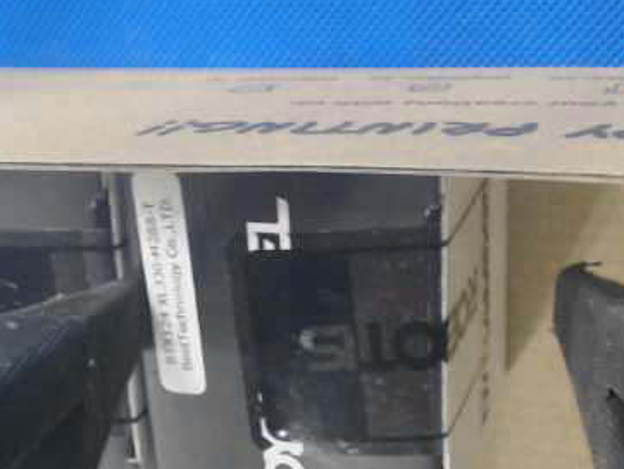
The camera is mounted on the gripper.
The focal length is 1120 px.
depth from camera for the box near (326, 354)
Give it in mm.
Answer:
161 mm
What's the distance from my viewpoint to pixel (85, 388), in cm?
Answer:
13.4 cm
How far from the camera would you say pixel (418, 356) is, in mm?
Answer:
157 mm
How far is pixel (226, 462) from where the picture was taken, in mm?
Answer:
172 mm
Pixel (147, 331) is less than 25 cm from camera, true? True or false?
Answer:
true
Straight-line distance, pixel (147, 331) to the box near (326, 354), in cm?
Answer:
2.8 cm
